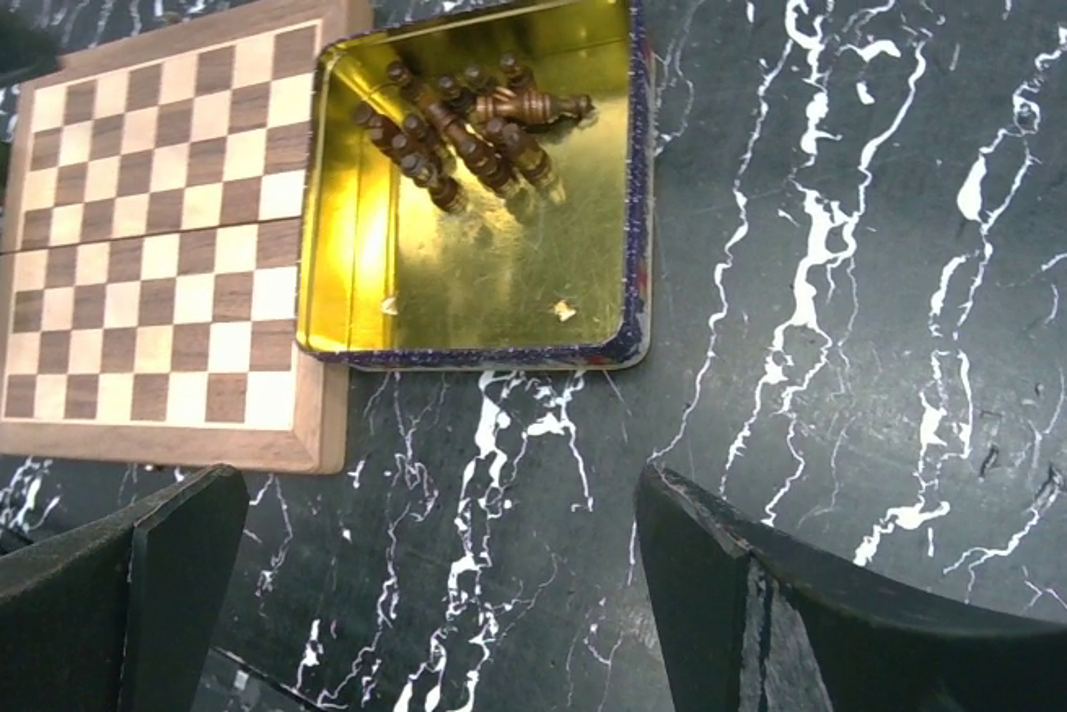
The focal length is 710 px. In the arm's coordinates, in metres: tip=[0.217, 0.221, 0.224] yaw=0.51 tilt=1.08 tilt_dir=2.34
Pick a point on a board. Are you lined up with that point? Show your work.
Board: pixel (152, 370)
Where the gripper would land if lowered straight down: (638, 492)
Gap right in the picture ≈ -0.290 m
Gap up in the picture ≈ 0.076 m
Picture right, in the arm's axes = (cos(yaw), sin(yaw)) = (cos(0.51), sin(0.51)) = (0.873, 0.488)
Picture up, in the arm's axes = (-sin(yaw), cos(yaw)) = (-0.488, 0.873)
Move = gap right × picture right + gap up × picture up = -0.290 × (0.873, 0.488) + 0.076 × (-0.488, 0.873) = (-0.290, -0.075) m
Target = tip + move = (0.217, 0.221) + (-0.290, -0.075) = (-0.073, 0.146) m
Length of the move = √((-0.290)² + (-0.075)²) = 0.300 m
Lined up (within 0.02 m)? 0.300 ≥ 0.02, so no
